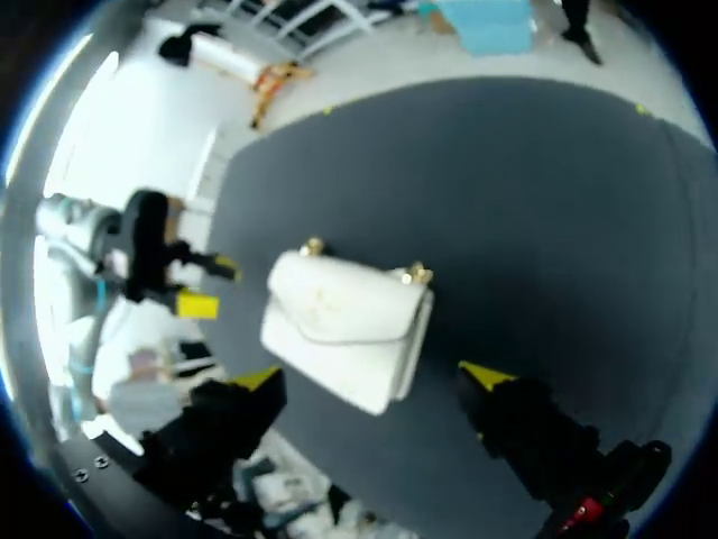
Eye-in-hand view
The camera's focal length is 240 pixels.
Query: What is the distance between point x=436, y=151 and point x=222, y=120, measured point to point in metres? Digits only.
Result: 2.814
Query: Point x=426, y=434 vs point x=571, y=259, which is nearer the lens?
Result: point x=571, y=259
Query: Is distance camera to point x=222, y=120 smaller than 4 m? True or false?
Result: true
